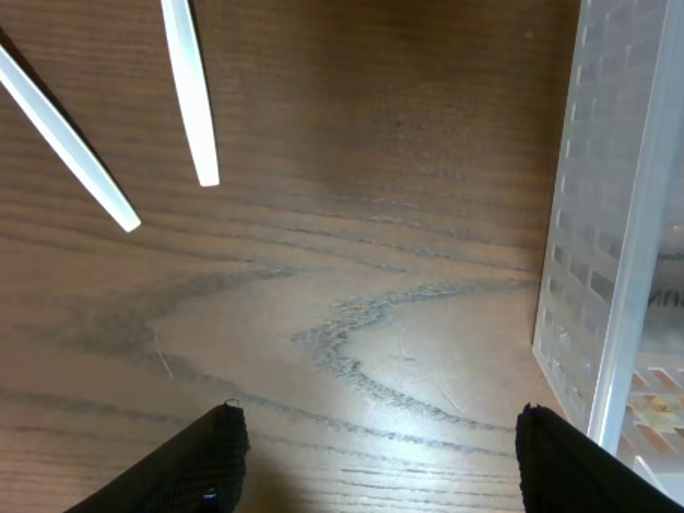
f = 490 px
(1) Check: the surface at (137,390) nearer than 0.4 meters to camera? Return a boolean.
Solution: true
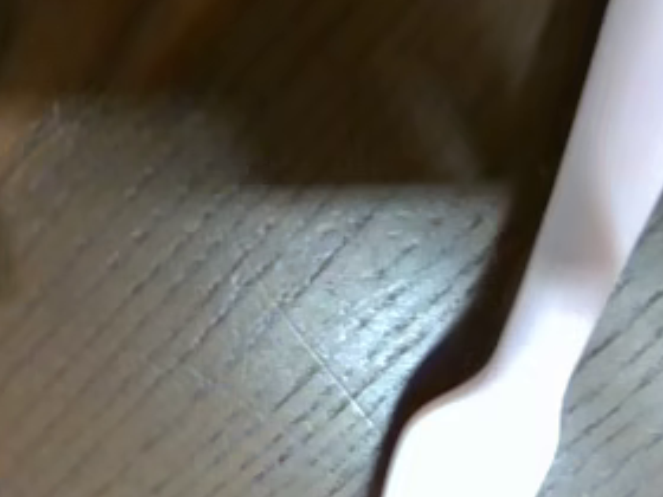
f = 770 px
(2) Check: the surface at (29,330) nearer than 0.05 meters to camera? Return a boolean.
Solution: false
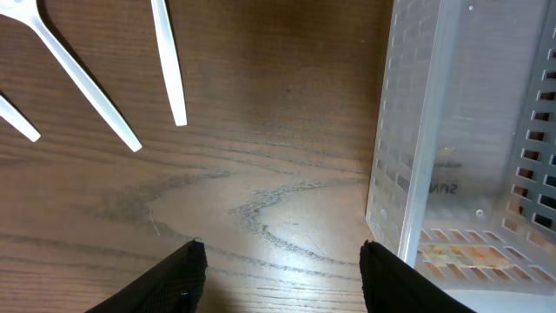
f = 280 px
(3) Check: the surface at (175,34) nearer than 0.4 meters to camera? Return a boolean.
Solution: true
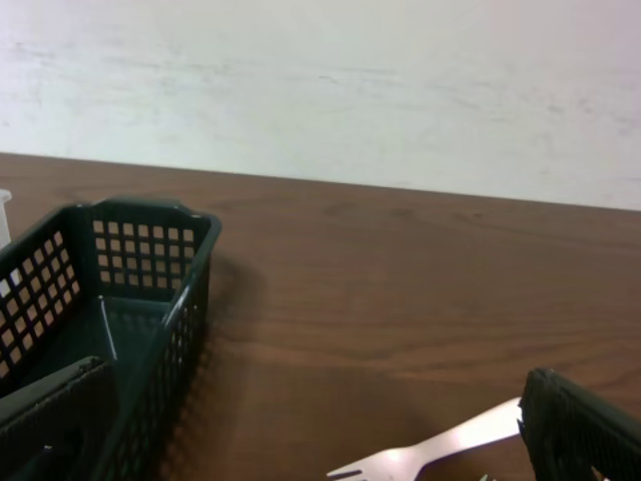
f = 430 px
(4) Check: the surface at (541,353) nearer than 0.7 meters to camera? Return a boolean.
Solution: true
